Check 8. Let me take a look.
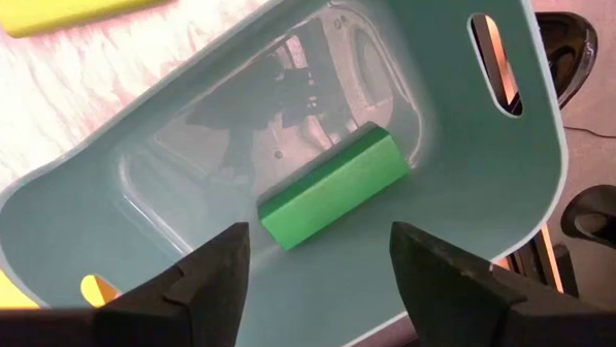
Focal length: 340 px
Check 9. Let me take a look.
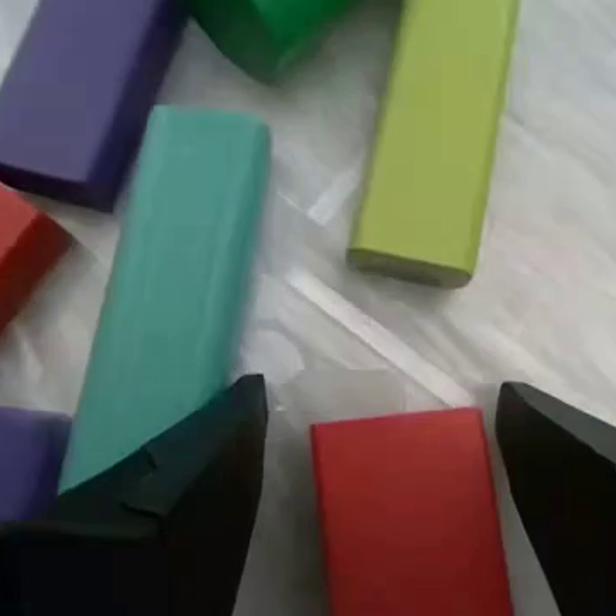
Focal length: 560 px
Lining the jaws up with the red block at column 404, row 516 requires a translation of 0.002 metres to the right and 0.012 metres down.
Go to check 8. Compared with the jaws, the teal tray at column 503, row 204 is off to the right.
